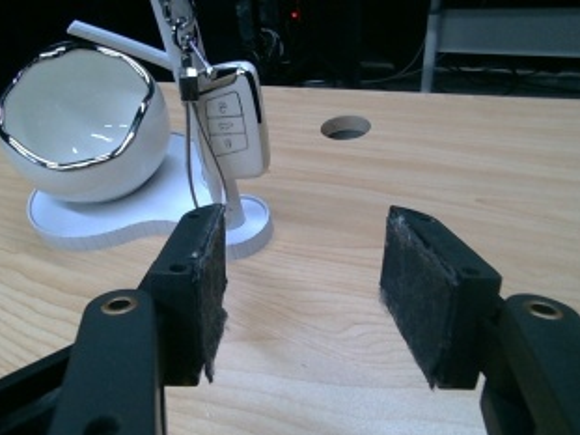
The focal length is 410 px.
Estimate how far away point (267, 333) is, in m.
0.243
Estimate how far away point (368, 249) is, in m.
0.280
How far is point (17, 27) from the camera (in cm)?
112.8
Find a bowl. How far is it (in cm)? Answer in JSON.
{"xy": [81, 112], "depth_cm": 37.3}
